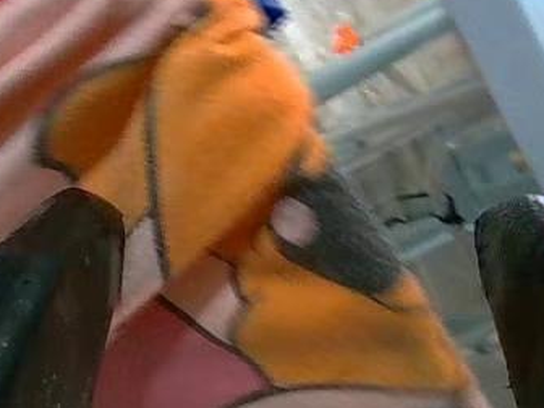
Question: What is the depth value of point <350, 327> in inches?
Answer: About 4.3 in

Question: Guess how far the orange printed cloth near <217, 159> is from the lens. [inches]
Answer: About 4.2 in

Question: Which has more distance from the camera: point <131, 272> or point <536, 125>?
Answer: Point <536, 125>

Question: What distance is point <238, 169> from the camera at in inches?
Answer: About 4.2 in

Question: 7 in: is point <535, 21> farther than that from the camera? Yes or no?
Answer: Yes

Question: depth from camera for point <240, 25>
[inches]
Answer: About 4.3 in

